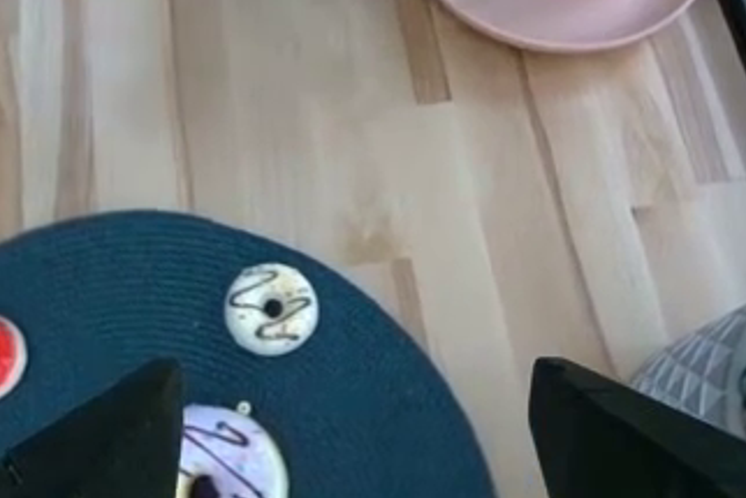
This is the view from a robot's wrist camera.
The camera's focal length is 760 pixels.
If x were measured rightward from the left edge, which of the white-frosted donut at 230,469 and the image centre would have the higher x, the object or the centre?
the centre
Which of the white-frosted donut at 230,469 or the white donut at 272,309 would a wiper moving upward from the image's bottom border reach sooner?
the white-frosted donut
